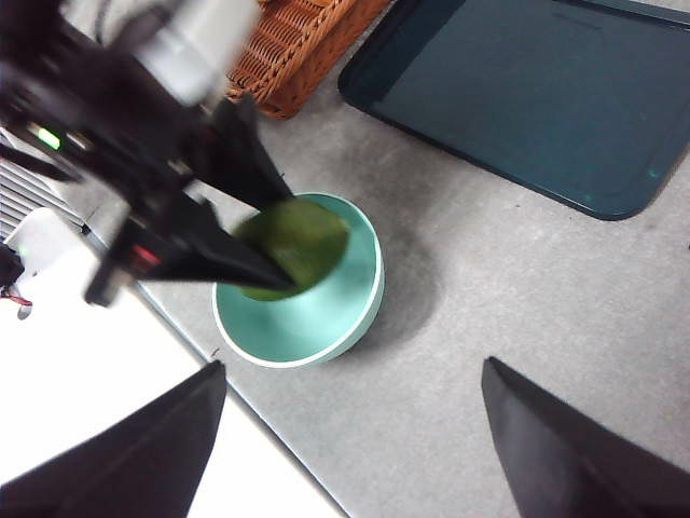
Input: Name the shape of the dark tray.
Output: Rectangular with rounded corners
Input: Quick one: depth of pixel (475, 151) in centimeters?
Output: Roughly 36.0 cm.
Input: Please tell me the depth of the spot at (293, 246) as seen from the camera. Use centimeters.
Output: Roughly 26.9 cm.
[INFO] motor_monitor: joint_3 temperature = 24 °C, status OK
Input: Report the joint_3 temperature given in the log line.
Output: The joint_3 temperature is 24 °C.
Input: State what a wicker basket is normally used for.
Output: Holding or carrying things
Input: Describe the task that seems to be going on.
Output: A robot gripper is holding a green object over a bowl, either putting it in or taking it out.
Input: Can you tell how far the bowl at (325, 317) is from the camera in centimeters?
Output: Roughly 35.0 cm.
